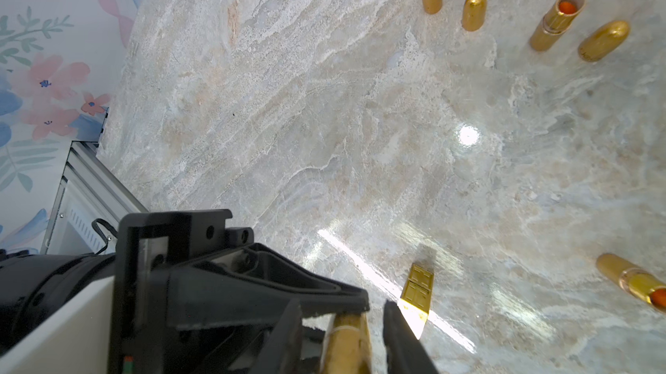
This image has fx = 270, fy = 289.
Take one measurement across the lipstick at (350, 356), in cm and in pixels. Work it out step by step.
Actual span ≈ 1.6 cm
Edge pixels: (322, 356), (371, 356)
Apparent span = 371 - 322 = 49 px
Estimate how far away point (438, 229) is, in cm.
26.3
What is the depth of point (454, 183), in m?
0.26
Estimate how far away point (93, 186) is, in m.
0.47
